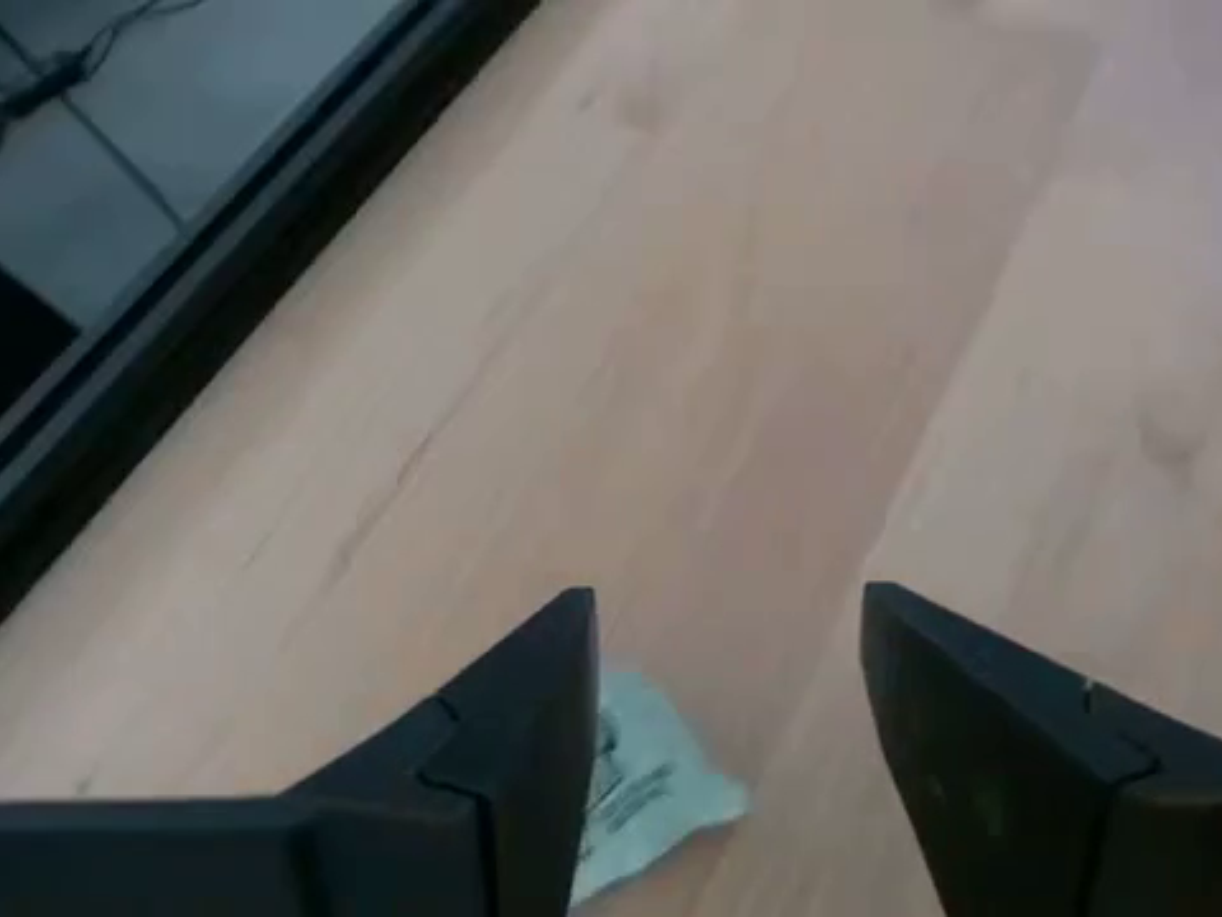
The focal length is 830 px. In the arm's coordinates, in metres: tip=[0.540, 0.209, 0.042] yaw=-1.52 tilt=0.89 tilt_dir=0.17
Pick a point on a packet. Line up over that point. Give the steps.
Packet: pixel (640, 790)
Where the gripper would land: (738, 683)
Gap right in the picture ≈ -0.017 m
Gap up in the picture ≈ -0.017 m
Picture right, in the arm's axes = (cos(yaw), sin(yaw)) = (cos(-1.52), sin(-1.52)) = (0.051, -0.999)
Picture up, in the arm's axes = (-sin(yaw), cos(yaw)) = (0.999, 0.051)
Move = gap right × picture right + gap up × picture up = -0.017 × (0.051, -0.999) + (-0.017) × (0.999, 0.051) = (-0.018, 0.016) m
Goal = tip + move = (0.540, 0.209) + (-0.018, 0.016) = (0.522, 0.225) m
Distance to move = √((-0.018)² + 0.016²) = 0.024 m
Lined up already (within 0.02 m)? 0.024 ≥ 0.02, so no
